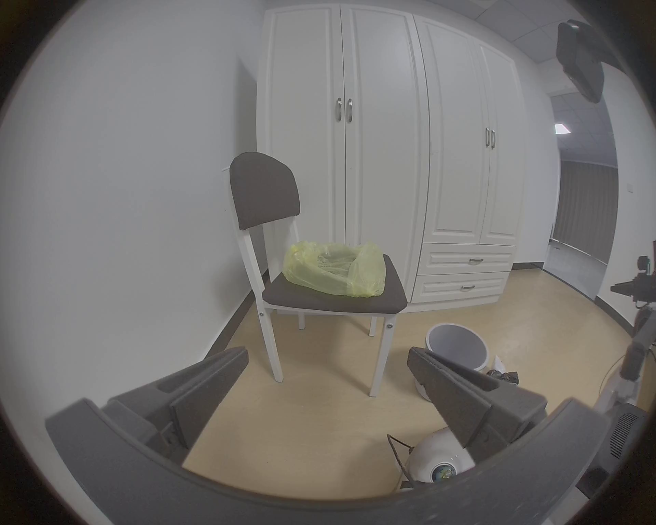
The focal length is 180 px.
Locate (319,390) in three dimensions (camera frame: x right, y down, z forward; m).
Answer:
(-0.031, 0.485, 0.590)

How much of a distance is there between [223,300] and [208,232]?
0.344 m

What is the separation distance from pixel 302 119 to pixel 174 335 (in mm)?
983

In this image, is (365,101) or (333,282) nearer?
(333,282)

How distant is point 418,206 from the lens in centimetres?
77.3

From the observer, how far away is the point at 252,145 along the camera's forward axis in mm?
1065

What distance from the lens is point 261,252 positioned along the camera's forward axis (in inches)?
48.41

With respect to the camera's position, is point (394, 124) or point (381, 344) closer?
point (381, 344)

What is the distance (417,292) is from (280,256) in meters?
0.784

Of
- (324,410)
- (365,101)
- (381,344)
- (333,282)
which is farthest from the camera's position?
(365,101)

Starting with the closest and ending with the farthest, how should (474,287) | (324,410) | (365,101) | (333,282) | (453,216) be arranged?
(333,282)
(324,410)
(365,101)
(453,216)
(474,287)

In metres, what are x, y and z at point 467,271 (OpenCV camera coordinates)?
(0.840, 0.047, 0.899)

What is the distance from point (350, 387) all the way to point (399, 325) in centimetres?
46.7

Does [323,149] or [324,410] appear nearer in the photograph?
[324,410]

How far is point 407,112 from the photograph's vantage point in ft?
1.984

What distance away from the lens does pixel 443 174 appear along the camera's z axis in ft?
2.317

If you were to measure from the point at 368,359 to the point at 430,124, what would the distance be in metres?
1.120

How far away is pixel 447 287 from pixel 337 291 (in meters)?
0.900

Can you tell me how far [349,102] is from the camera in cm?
59.6

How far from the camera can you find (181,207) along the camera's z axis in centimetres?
53.5

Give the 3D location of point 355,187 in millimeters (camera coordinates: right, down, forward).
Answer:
(123, -336, 748)

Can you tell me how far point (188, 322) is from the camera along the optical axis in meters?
0.551

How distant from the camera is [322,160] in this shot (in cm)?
70.3
